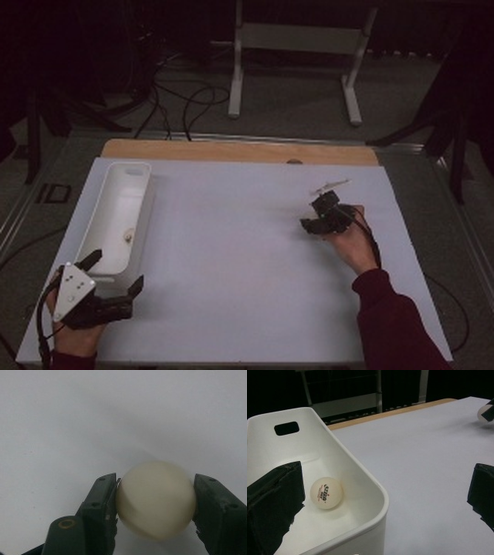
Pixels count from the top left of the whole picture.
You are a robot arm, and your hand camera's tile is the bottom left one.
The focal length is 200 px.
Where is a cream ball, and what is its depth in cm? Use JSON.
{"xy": [154, 501], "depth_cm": 8.8}
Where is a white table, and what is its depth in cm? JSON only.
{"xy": [33, 425], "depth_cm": 15.6}
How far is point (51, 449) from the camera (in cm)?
15.1
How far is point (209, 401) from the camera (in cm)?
17.3
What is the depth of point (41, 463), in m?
0.147
